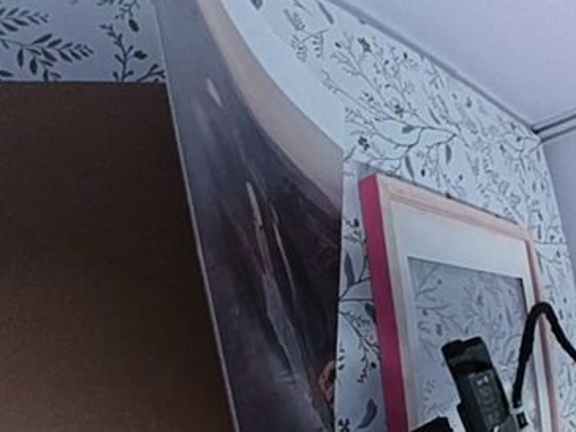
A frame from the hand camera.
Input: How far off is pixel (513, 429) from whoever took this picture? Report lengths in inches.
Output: 11.0 in
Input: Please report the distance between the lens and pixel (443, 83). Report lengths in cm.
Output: 64.2 cm
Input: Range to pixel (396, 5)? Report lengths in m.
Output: 0.570 m
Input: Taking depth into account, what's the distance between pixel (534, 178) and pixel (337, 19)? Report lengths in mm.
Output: 453 mm
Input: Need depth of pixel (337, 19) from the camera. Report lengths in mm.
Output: 512 mm
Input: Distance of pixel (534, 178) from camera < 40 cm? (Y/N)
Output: N
